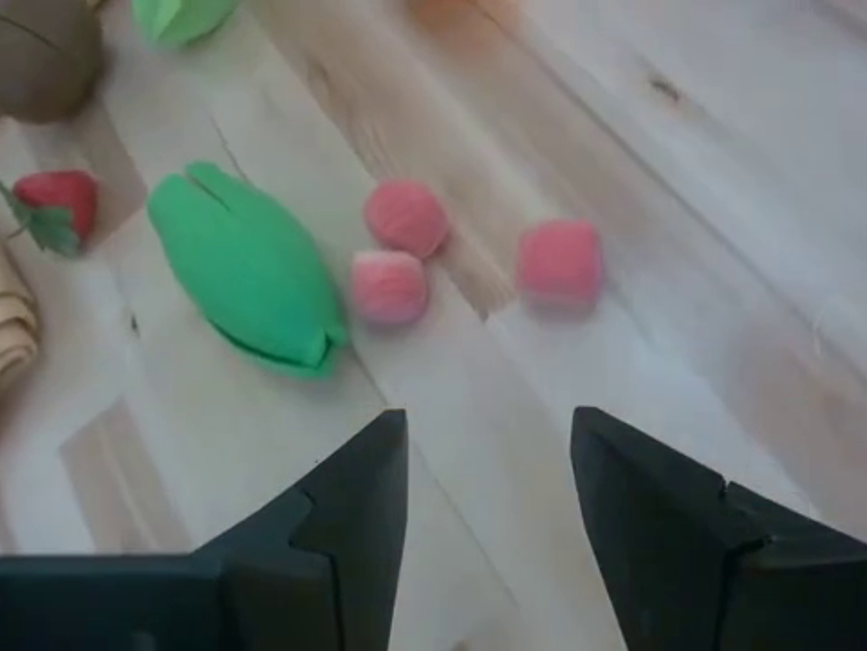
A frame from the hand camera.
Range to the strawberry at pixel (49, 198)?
Approx. 254 millimetres.

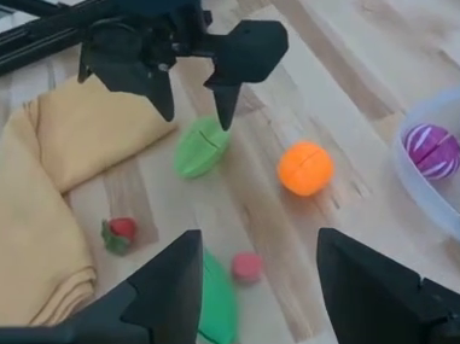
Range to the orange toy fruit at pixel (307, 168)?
Approx. 373 millimetres.

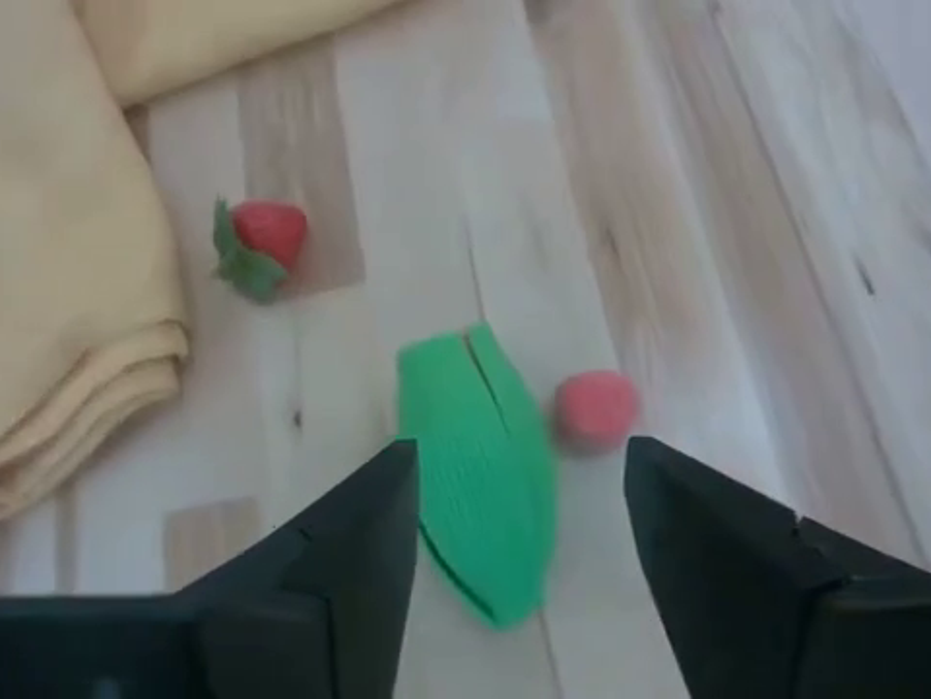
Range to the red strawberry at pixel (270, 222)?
Approx. 236 millimetres.

